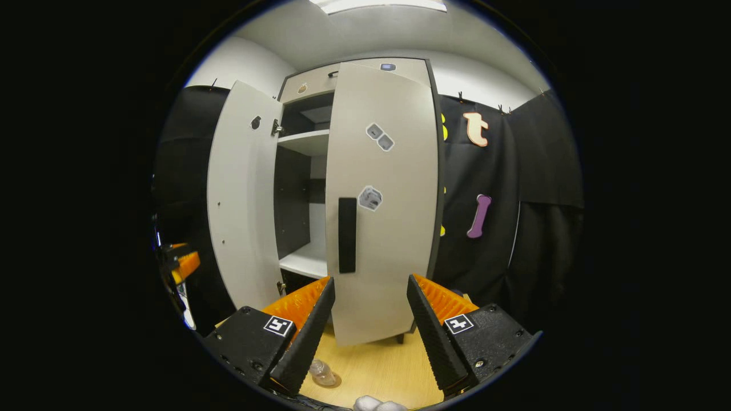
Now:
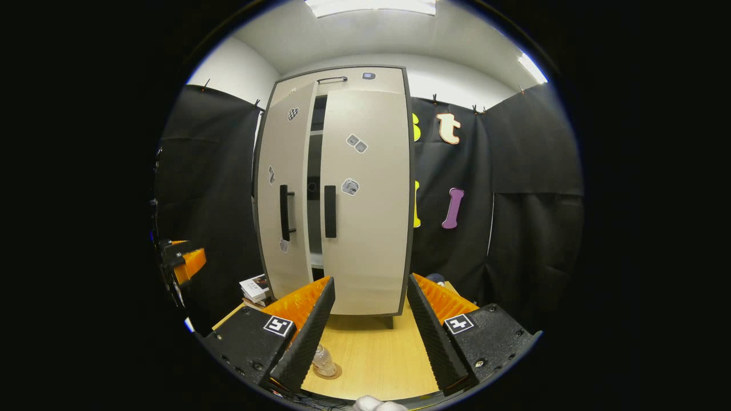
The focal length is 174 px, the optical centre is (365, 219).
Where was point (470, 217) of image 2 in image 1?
[496, 227]
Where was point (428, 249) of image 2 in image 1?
[450, 260]
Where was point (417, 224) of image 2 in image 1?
[442, 232]
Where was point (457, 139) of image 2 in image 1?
[485, 141]
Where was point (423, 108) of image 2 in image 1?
[449, 106]
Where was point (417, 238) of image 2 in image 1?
[441, 248]
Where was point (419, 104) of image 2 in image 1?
[445, 101]
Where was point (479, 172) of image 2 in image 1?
[507, 178]
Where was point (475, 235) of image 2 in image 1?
[499, 245]
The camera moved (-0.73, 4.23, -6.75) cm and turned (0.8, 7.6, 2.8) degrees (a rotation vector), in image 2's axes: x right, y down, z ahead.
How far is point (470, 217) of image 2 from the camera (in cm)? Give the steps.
Match in image 1: (496, 227)
Lens distortion: too large to triangulate
Depth ≈ 100.8 cm
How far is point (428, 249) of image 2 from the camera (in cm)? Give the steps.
Match in image 1: (450, 260)
Lens distortion: too large to triangulate
Depth ≈ 106.5 cm
